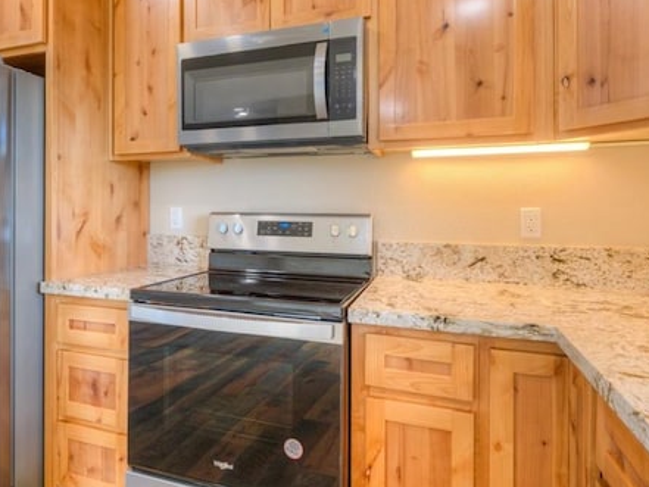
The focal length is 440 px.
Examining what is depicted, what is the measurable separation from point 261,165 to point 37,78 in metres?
0.99

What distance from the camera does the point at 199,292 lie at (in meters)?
1.49

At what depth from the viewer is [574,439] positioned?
47.7 inches

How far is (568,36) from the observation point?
1.39 m

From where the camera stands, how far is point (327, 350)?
1.31 meters

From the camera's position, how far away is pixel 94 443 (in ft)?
5.34

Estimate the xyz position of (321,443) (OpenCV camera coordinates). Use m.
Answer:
(-0.02, 0.58, 1.33)

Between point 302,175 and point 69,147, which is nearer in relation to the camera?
point 69,147

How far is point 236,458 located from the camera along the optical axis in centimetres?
142

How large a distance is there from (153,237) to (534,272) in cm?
170

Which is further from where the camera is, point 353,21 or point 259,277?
point 259,277

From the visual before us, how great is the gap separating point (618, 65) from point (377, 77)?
2.25ft

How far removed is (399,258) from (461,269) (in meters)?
0.24

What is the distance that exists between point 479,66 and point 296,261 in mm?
996

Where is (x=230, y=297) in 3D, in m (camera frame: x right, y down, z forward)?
(-0.31, 0.17, 1.40)

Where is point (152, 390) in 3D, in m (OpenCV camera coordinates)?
(-0.60, 0.51, 1.49)

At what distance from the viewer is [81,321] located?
161cm

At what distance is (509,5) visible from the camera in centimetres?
146

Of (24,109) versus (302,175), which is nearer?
(24,109)

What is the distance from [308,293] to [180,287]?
47cm

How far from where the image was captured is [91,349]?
63.2 inches
